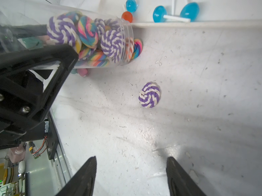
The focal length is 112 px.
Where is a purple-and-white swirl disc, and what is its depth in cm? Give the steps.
Position in the image: (150, 95)
Endpoints: (146, 107), (153, 82)
Size in the image = sqrt((153 - 146)**2 + (107 - 82)**2) = 26 px
Actual size ~ 2.8 cm
Distance = focal length * actual size / size in the image = 112 * 2.8 / 26 = 12.1 cm
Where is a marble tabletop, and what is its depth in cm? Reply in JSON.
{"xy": [218, 120], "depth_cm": 8.4}
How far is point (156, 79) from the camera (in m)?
0.123
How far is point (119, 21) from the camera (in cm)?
12.3
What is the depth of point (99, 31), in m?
0.111
